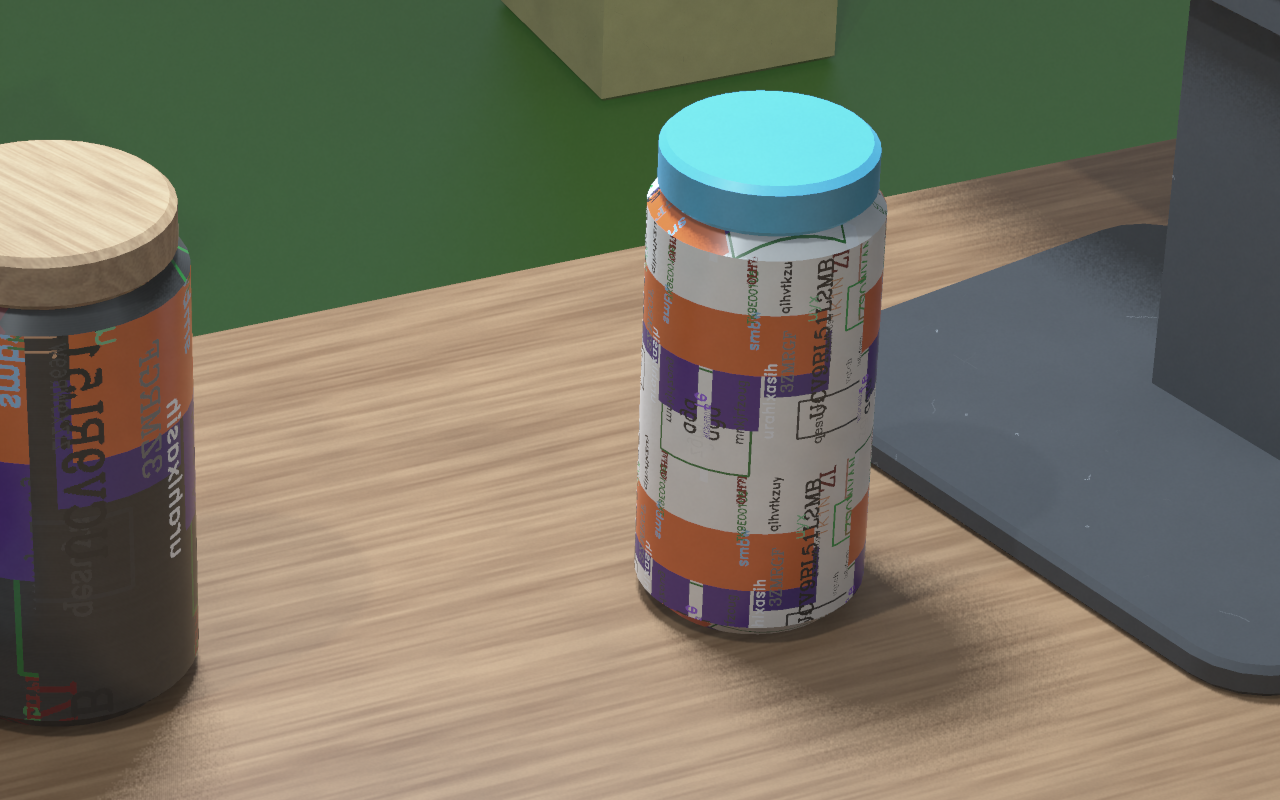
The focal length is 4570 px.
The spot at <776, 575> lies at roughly 1.25 metres from the camera.
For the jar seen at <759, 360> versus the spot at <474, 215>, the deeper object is the spot at <474, 215>.
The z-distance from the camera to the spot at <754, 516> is 1.24 metres.
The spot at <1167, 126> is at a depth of 3.52 metres.
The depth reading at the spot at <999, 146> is 3.48 metres.
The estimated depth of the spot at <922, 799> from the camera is 1.20 metres.
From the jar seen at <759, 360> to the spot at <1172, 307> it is 0.19 metres.
